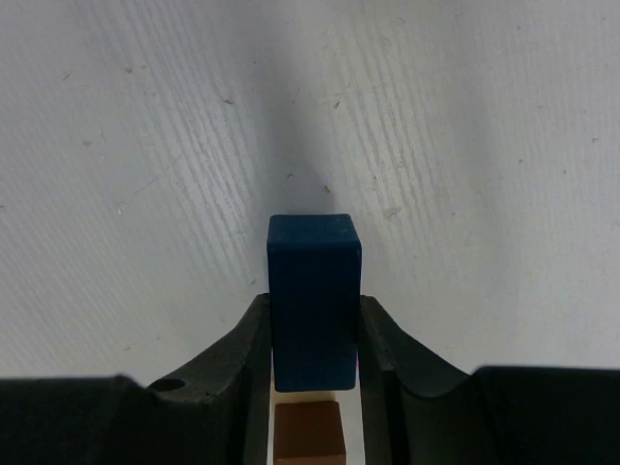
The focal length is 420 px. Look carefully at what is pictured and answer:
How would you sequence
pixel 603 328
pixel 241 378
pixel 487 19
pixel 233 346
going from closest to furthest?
1. pixel 241 378
2. pixel 233 346
3. pixel 487 19
4. pixel 603 328

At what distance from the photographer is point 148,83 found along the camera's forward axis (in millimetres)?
150

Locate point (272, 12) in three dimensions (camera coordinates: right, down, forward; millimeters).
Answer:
(-13, -74, 141)

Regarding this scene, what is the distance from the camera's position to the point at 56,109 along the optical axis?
0.499 feet

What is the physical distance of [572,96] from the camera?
0.153 m

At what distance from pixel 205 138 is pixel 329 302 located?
0.253ft

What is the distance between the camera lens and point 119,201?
166mm

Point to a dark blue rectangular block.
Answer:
(313, 296)

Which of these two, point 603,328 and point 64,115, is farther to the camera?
point 603,328

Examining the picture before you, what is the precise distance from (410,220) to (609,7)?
100mm

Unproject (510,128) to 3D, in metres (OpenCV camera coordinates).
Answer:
(0.077, -0.040, 0.159)

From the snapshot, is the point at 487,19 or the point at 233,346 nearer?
the point at 233,346

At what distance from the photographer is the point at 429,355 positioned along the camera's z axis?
0.280 ft

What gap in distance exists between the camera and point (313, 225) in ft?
0.480

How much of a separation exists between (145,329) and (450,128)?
155 mm

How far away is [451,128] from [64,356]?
0.195 m

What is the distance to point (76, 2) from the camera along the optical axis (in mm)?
140

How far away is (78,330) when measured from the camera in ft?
0.613
